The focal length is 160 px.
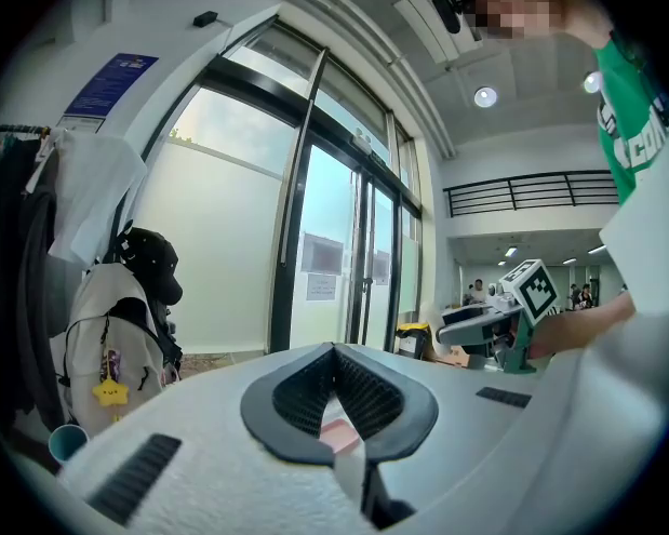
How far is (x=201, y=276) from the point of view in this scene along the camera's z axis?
0.776m

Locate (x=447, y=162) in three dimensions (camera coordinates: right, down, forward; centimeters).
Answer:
(318.4, -289.9, 352.0)

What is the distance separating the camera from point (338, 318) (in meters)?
1.475

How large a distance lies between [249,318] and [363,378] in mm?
1085

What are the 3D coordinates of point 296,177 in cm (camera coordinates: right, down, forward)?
(-27.3, -65.0, 106.8)

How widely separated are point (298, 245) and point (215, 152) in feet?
2.870

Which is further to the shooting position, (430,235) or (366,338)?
(430,235)

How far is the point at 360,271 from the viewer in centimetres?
160.4

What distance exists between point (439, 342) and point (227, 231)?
43.17 inches

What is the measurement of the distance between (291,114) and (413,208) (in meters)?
2.382

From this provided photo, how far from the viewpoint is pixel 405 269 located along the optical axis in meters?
2.375

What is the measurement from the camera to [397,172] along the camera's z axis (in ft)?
7.374

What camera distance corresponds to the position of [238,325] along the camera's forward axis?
0.909 metres

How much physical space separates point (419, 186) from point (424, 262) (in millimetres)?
1557

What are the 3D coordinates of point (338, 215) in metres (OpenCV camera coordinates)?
(0.041, -0.481, 1.459)

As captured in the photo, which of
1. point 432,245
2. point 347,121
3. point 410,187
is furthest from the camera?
point 410,187

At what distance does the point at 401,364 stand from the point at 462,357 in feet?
8.524

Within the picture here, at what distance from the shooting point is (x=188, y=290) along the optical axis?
2.374 feet

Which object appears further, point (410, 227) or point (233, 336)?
point (410, 227)

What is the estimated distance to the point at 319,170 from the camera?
4.294 ft

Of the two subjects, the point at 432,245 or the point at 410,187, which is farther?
the point at 410,187

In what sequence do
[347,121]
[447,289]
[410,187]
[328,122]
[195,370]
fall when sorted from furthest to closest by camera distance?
[447,289] > [410,187] > [347,121] > [328,122] > [195,370]

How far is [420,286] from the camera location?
2696 millimetres
